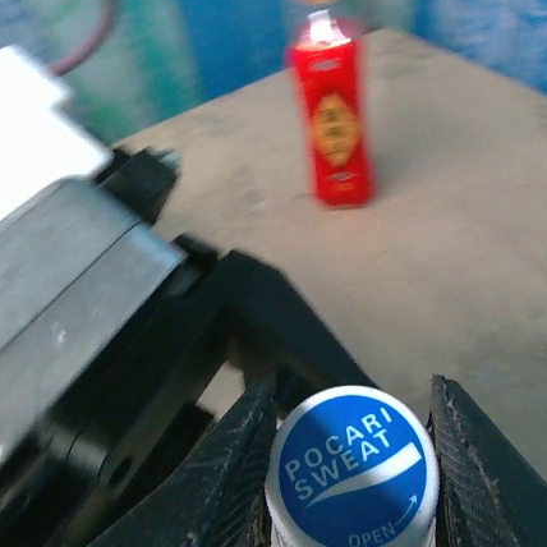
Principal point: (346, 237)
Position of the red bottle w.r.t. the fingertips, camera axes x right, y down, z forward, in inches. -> [-0.7, -6.9, 11.5]
